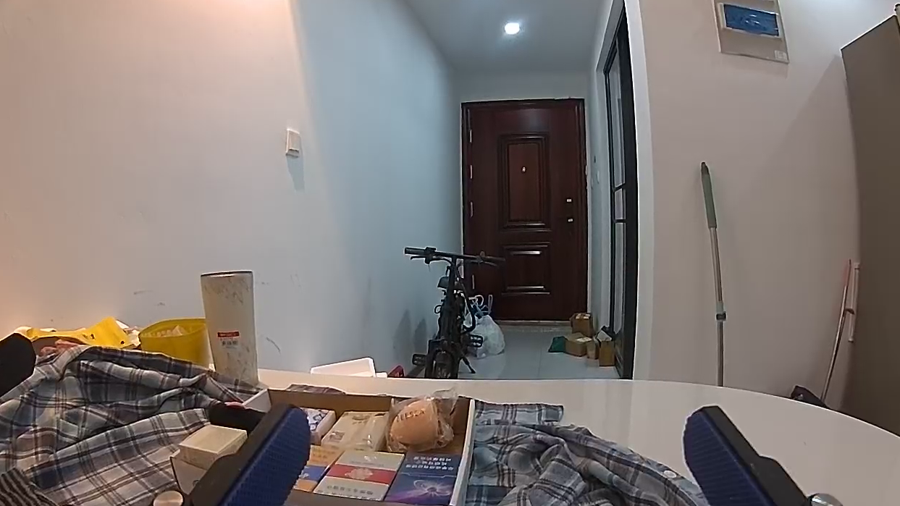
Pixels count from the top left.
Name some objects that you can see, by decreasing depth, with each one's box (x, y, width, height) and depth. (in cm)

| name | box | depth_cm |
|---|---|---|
| brown wooden door | [463, 99, 124, 222] | 425.2 |
| white plastic bag | [472, 315, 33, 43] | 316.5 |
| white cylindrical tumbler | [201, 271, 57, 112] | 53.8 |
| yellow plastic basket | [139, 319, 71, 47] | 52.8 |

